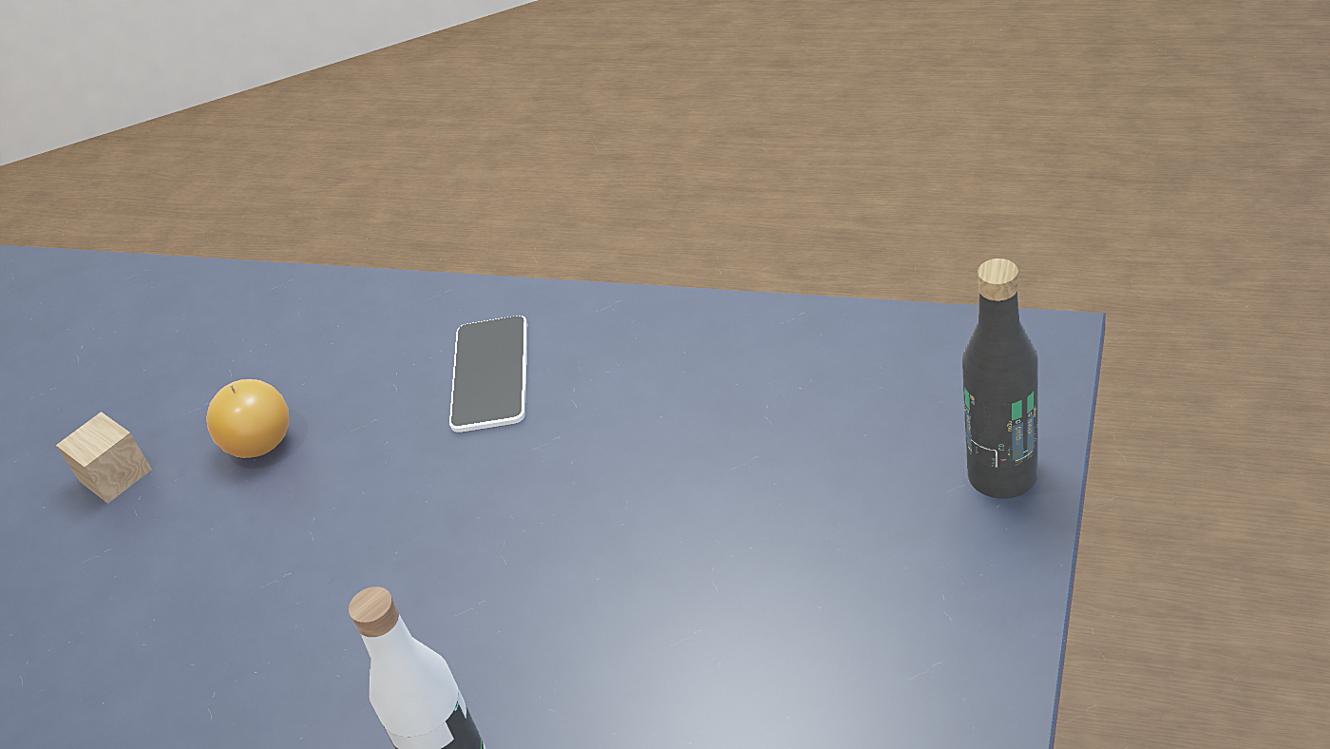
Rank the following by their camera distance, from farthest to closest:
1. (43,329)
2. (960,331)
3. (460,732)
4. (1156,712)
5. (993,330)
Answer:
(1156,712), (43,329), (960,331), (993,330), (460,732)

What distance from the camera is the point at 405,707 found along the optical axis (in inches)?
41.56

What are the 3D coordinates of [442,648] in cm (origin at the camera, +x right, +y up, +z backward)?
(-18.9, -23.3, -127.4)

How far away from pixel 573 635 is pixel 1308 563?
120.2 cm

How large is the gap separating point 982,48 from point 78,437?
6.887 feet

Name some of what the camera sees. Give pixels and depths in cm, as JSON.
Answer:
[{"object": "bottle", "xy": [1000, 390], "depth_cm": 119.8}, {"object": "cube", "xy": [104, 457], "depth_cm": 145.2}]

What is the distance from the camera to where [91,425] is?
148.2 cm

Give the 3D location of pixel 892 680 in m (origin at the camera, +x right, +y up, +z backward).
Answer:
(0.178, -0.240, -1.176)

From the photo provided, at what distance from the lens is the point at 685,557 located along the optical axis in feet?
4.268

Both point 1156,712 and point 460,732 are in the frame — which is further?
point 1156,712

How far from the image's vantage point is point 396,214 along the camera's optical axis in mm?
2953

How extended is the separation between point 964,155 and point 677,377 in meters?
1.479

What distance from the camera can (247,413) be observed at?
1.439 metres

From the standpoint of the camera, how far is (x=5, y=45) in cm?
318.3

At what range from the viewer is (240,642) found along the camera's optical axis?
4.324 feet

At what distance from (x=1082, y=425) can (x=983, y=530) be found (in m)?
0.149

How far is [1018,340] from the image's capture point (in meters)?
1.183

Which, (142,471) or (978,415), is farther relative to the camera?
(142,471)
